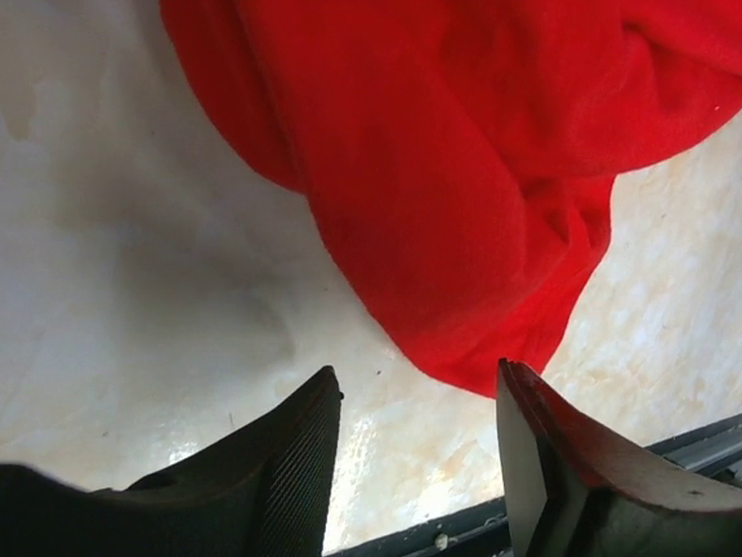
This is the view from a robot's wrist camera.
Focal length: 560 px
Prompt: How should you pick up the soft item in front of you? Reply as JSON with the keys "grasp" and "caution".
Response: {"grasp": "pinch a raised fold or the loose lower end between both fingers", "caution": "lift slowly so the fabric doesn't slip out or snag"}

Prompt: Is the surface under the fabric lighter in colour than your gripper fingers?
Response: Yes, it is.

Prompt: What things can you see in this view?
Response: Red fabric, a pale mottled surface, a dark strip or rail, and two dark gripper fingers

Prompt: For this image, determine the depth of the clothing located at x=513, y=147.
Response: 13.0 cm

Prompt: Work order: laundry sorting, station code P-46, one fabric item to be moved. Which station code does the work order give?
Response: P-46

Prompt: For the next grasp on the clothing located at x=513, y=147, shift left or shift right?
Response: right

